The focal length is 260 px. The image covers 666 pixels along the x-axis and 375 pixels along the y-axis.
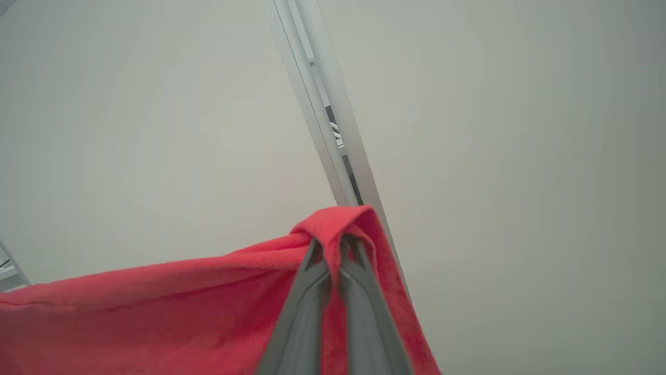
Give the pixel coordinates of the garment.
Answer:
(156, 307)

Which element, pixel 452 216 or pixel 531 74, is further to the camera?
pixel 452 216

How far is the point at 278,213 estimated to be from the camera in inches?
19.66

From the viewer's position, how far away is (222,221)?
0.54m

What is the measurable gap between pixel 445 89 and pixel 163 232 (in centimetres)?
63.2

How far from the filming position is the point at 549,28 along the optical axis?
1.000 ft

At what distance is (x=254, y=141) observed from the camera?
0.46 meters

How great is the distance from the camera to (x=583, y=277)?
387 millimetres

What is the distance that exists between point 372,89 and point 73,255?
35.26 inches

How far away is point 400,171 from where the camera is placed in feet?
1.39

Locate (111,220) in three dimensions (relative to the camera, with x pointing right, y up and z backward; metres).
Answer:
(-0.537, -0.030, -0.613)

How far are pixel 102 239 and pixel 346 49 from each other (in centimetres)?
73.5

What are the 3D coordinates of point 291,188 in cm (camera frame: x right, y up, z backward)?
(-7.5, 3.7, -47.6)

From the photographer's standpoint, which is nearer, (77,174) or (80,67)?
(80,67)

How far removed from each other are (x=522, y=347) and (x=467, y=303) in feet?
0.43

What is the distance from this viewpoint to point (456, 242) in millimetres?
433

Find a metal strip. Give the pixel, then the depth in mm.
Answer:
[318,106], 418 mm

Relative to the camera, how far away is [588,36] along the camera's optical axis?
29.5 cm

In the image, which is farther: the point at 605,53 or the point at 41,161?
the point at 41,161
